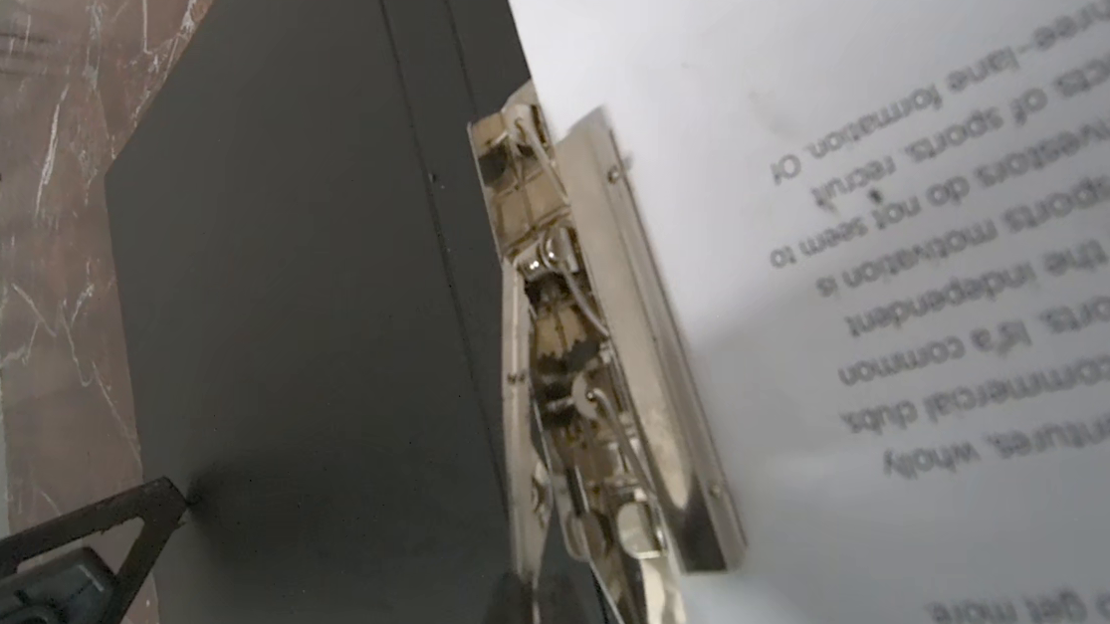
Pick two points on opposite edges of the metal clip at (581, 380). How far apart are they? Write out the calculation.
Real span ≈ 3.3 cm
Opposite edges: (504, 388), (688, 370)
Span in the image = √((688 - 504)² + (388 - 370)²) = 185 px
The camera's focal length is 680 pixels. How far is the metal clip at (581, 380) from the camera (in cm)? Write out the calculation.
Distance = focal length × real span / span in the image = 680 × 3.3 / 185 = 12.1 cm
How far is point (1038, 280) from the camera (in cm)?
7.7
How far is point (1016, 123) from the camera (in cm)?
7.8
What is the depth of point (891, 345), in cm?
8.7
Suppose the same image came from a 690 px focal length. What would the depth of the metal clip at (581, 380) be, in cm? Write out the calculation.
Distance = focal length × real span / span in the image = 690 × 3.3 / 185 = 12.3 cm
